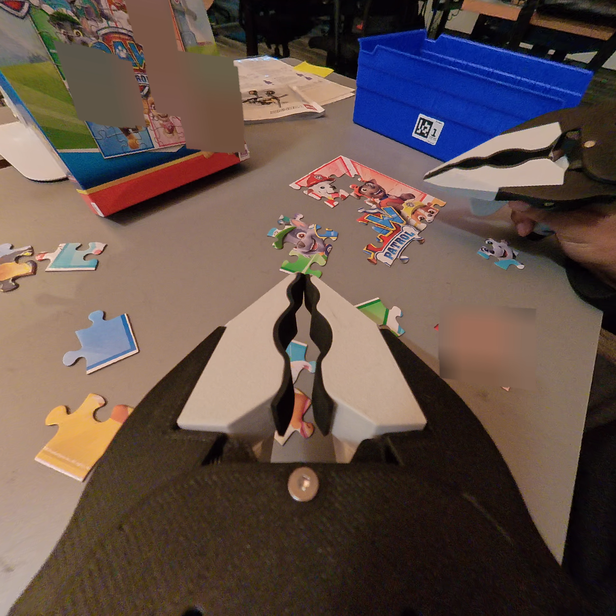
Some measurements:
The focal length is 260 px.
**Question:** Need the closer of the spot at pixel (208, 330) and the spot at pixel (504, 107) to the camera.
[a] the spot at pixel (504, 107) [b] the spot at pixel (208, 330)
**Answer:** b

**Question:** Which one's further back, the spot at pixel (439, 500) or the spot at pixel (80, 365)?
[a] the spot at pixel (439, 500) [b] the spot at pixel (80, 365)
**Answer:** b

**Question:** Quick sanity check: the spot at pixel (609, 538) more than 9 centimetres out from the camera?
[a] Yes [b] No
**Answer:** a

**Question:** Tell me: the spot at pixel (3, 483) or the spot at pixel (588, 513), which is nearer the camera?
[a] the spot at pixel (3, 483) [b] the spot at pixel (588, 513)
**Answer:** a

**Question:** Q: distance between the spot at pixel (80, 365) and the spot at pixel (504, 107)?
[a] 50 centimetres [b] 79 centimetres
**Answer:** a

